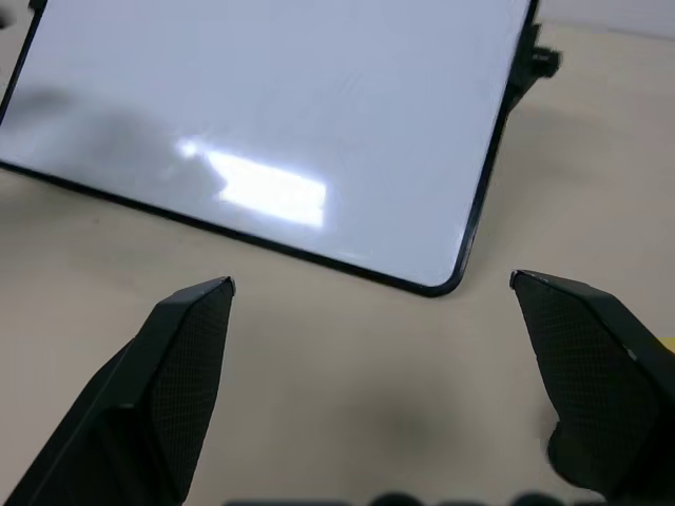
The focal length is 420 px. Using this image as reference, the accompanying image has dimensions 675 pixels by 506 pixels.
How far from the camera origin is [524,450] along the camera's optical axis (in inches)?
6.08

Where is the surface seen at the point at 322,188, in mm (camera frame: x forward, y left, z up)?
(212, 5, 33)

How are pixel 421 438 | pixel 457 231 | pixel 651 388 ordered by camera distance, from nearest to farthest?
pixel 651 388, pixel 421 438, pixel 457 231

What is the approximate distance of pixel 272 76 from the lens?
22.2 cm

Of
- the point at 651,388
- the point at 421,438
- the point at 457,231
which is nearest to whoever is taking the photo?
the point at 651,388

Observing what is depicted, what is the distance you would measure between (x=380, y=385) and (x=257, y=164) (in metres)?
0.127

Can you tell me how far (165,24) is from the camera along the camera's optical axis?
0.769 feet

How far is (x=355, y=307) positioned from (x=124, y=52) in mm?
196

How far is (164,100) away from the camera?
0.230 m

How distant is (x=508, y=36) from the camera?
20.7 cm

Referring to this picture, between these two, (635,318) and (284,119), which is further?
(284,119)

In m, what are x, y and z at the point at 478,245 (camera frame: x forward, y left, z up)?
(0.233, -0.082, 0.004)

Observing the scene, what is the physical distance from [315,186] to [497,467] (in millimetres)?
145

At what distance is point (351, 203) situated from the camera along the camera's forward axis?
8.25 inches

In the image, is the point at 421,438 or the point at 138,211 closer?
the point at 421,438

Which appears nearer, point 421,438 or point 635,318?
point 635,318

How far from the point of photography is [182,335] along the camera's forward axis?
7.1 cm

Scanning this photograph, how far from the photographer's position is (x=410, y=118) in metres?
0.210

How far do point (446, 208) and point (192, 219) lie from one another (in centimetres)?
13.1

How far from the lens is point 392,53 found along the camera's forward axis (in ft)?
0.703

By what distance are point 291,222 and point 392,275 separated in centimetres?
5.8

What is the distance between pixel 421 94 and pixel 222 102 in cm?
10.6

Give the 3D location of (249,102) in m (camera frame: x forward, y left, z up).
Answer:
(0.222, 0.045, 0.080)
